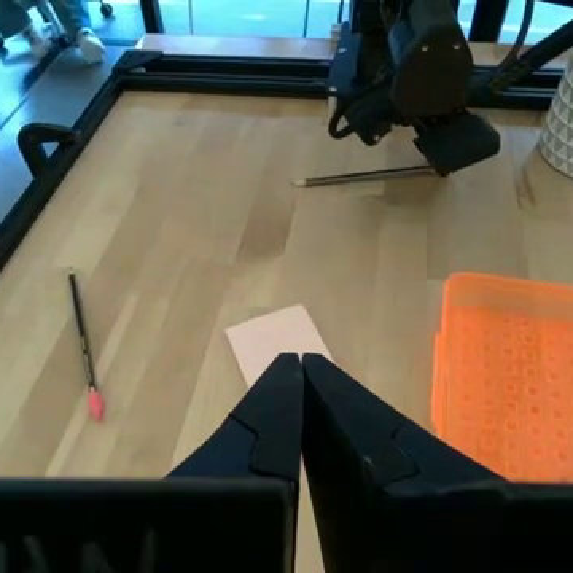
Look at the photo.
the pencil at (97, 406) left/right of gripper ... left
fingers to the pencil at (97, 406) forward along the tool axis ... 27.2 cm
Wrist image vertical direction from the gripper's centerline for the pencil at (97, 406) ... down
